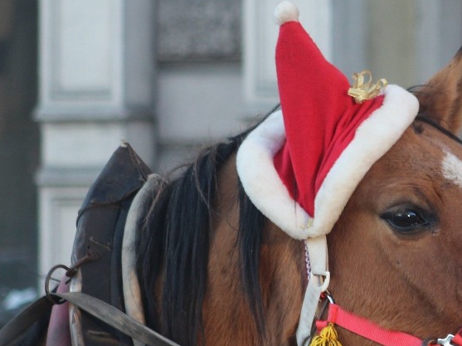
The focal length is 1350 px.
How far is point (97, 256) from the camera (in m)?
2.079
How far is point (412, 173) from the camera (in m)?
1.989
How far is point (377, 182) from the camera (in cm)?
200.1
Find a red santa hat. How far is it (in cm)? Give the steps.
Location: (318, 134)
Edges: (291, 236), (336, 68)
Apparent span = sqrt((336 - 291)^2 + (236 - 68)^2) = 174 px
Real span ≈ 25.7 cm
Distance = focal length * real span / apparent span = 1350 * 25.7 / 174 = 199.4 cm
